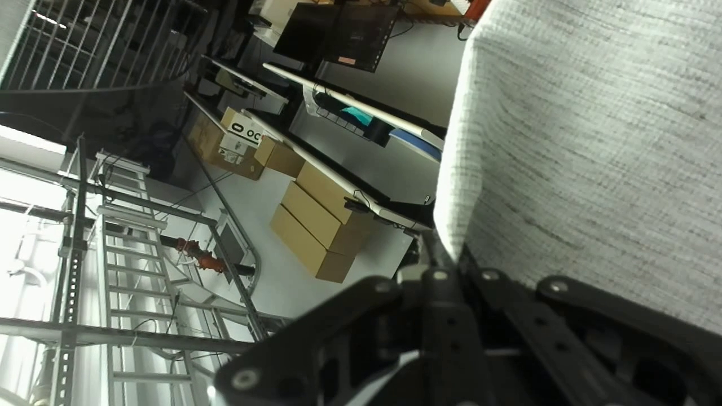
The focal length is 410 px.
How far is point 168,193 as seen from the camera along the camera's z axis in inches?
150.02

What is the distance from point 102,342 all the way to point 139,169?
2567 millimetres

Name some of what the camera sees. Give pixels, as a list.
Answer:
- ladder (135,292)

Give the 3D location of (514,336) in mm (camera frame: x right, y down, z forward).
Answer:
(36, 31, 98)

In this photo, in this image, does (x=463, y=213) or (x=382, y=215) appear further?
(x=382, y=215)

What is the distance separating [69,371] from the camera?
1.312 metres

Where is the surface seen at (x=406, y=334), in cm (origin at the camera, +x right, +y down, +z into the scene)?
(1.3, 3.9, 12.5)

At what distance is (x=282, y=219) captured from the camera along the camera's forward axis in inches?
80.88

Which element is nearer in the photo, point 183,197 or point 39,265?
point 39,265

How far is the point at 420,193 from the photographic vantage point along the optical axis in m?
1.910

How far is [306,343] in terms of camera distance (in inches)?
3.82

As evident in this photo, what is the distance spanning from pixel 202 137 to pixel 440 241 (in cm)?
330.7

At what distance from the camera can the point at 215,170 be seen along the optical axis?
12.487 feet

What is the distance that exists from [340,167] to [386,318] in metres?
1.687

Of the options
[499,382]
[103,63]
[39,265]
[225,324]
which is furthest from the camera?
[103,63]

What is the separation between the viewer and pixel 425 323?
9.8cm

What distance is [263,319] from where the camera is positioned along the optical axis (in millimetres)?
2193

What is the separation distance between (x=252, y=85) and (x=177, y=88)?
53.95 inches
